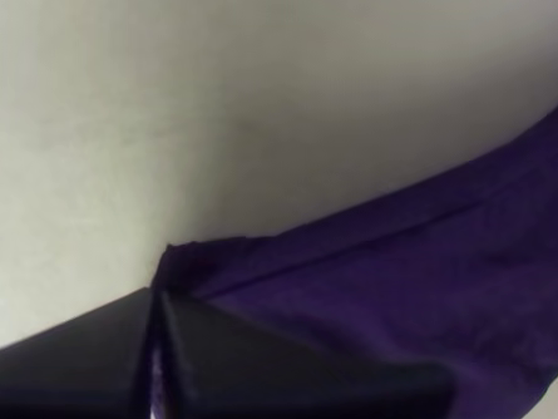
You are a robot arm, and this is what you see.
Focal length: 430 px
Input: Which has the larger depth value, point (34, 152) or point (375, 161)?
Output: point (375, 161)
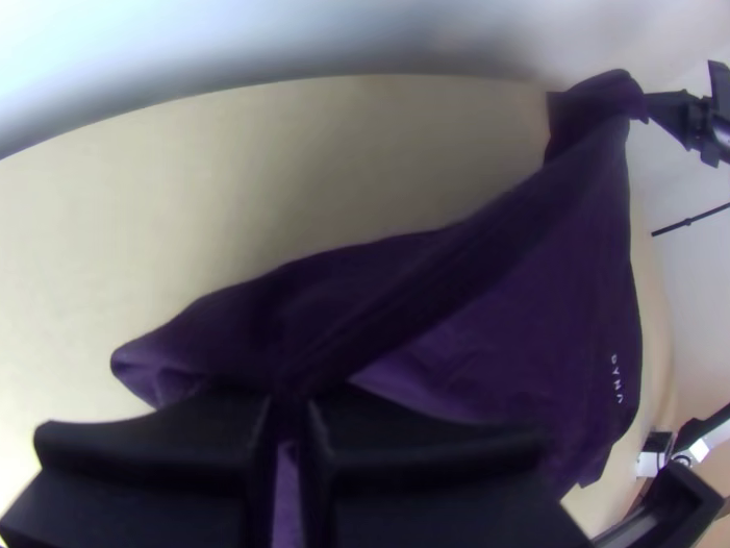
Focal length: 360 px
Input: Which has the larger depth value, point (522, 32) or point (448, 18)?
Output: point (522, 32)
